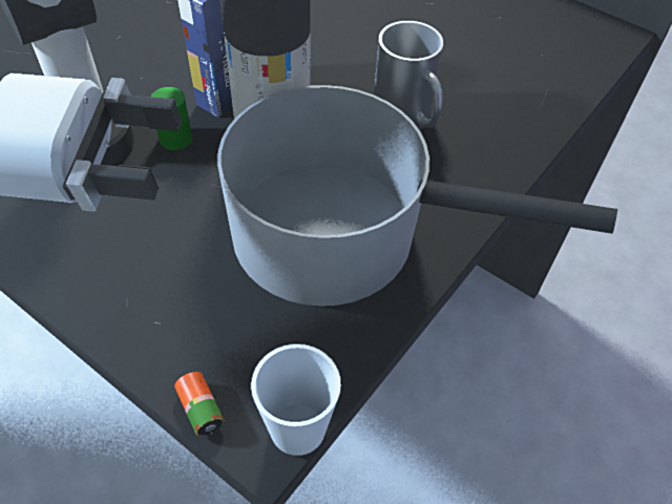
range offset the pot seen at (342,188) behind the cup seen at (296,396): 166 millimeters
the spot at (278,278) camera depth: 648 millimeters
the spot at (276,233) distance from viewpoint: 587 millimeters
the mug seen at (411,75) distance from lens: 751 millimeters
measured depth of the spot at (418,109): 796 millimeters
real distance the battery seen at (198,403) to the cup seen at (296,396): 85 millimeters
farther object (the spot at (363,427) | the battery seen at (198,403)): The spot at (363,427)
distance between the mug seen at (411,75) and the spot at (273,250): 279 millimeters
